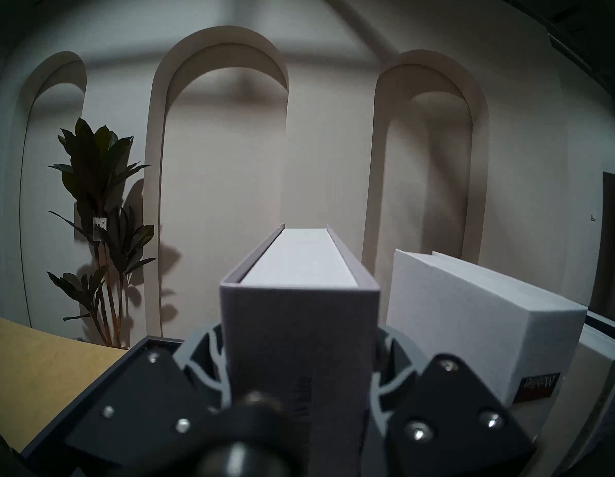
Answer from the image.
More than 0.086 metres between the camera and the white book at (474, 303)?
Yep

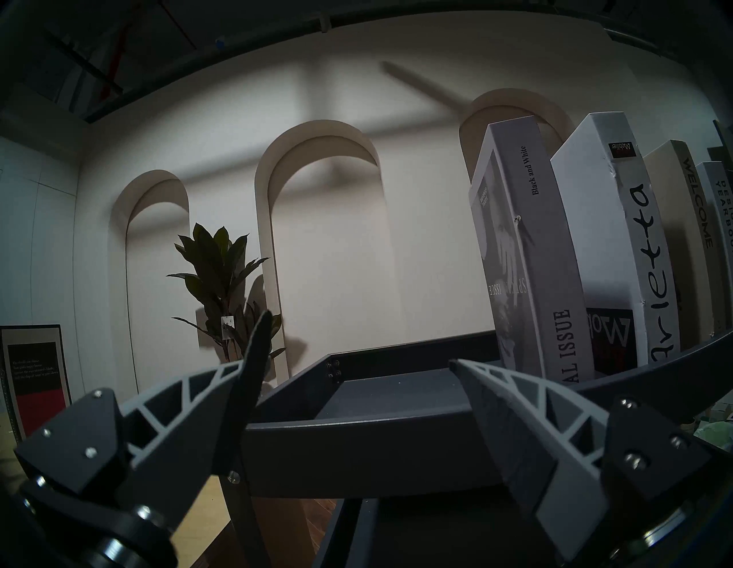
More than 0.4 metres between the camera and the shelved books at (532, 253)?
Nope

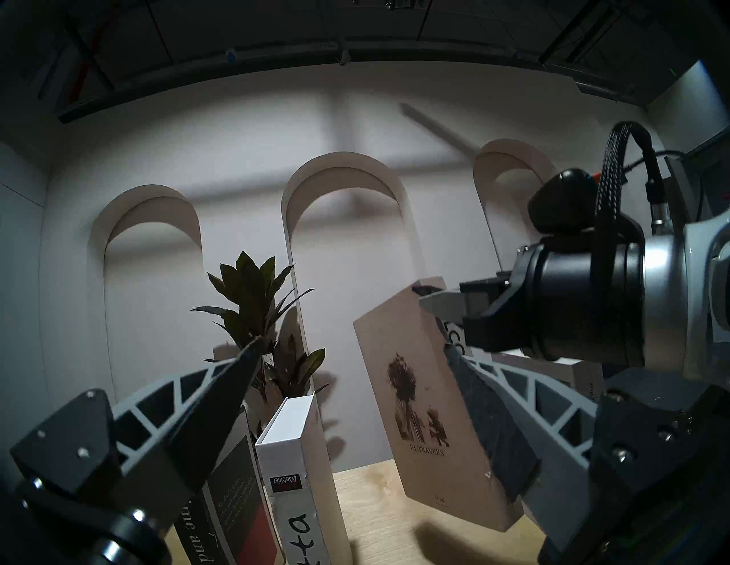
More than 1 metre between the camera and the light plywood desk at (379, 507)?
Nope

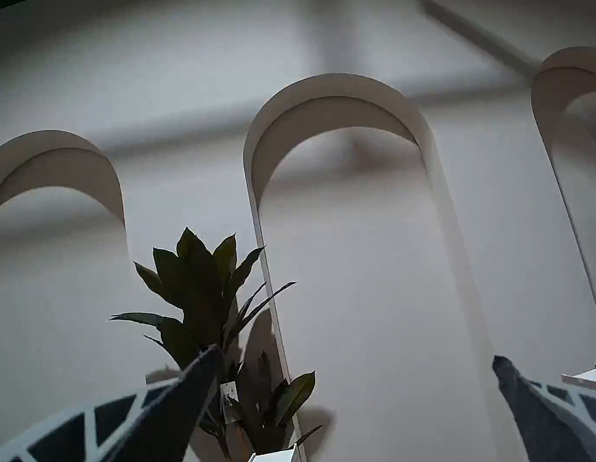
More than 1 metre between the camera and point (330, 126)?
Yep

